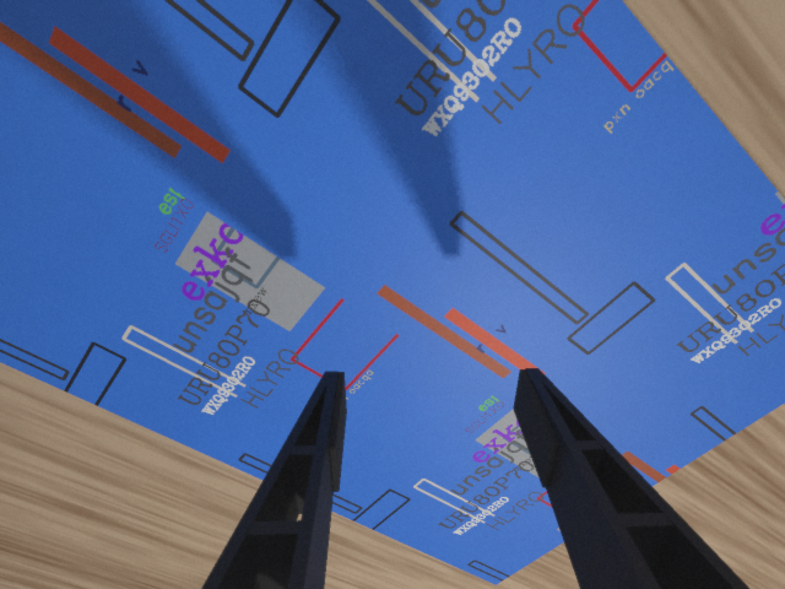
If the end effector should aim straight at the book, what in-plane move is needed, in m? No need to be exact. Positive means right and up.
-0.01, 0.02

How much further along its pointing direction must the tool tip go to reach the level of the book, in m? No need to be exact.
0.03

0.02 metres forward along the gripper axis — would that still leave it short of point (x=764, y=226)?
Yes

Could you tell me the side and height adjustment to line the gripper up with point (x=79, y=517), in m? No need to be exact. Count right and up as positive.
-0.15, -0.12

